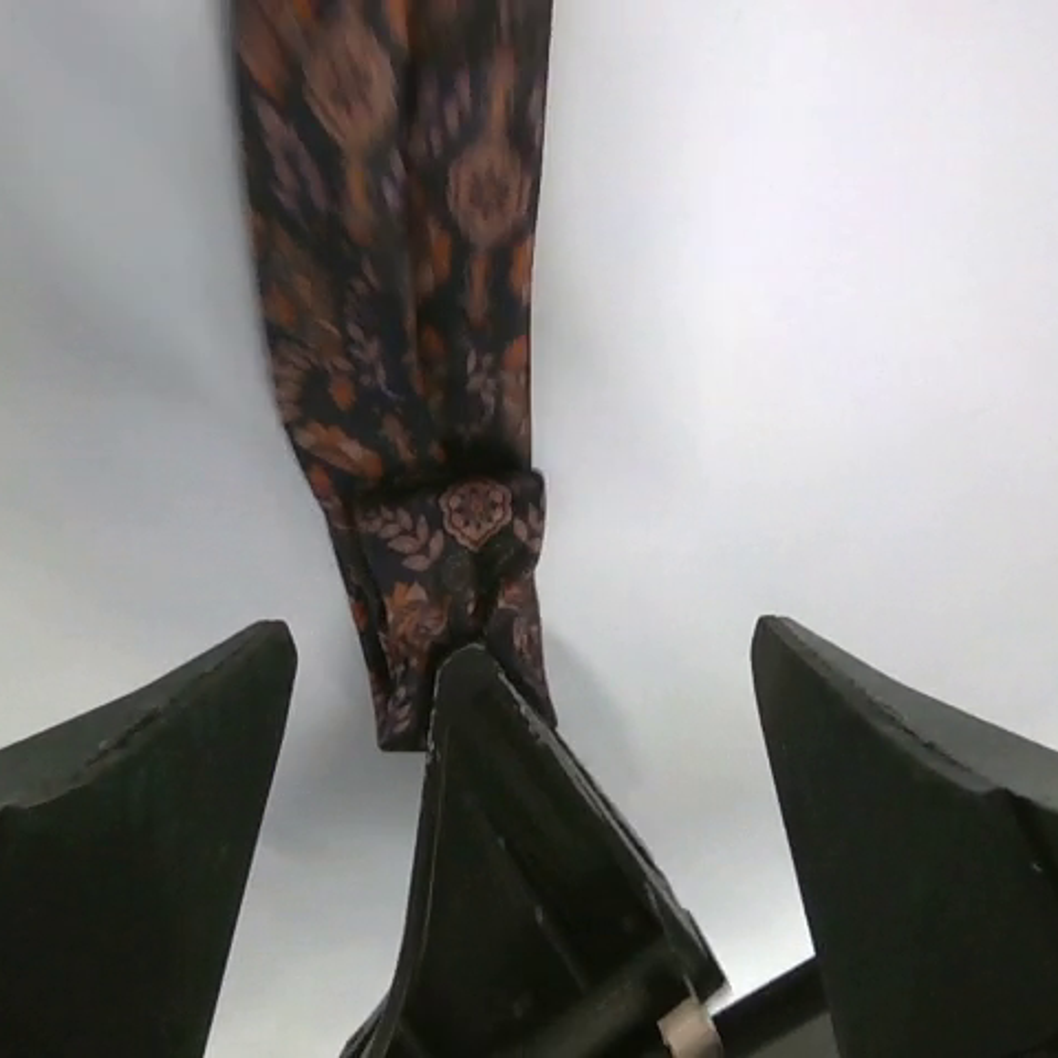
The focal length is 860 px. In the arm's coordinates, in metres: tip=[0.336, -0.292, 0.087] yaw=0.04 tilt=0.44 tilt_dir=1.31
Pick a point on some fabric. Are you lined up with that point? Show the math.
Fabric: pixel (393, 115)
Spot straight below the gripper: (488, 488)
Gap right in the image ~ -0.017 m
Gap up in the image ~ 0.080 m
Image right, in the arm's axes = (cos(yaw), sin(yaw)) = (cos(0.04), sin(0.04)) = (0.999, 0.040)
Image up, in the arm's axes = (-sin(yaw), cos(yaw)) = (-0.040, 0.999)
Move = gap right * image right + gap up * image up = -0.017 * (0.999, 0.040) + 0.080 * (-0.040, 0.999) = (-0.020, 0.079) m
Goal = tip + move = (0.336, -0.292) + (-0.020, 0.079) = (0.316, -0.213) m
Length of the move = sqrt((-0.020)**2 + 0.079**2) = 0.081 m
Lined up (within 0.02 m)? 0.081 >= 0.02, so no
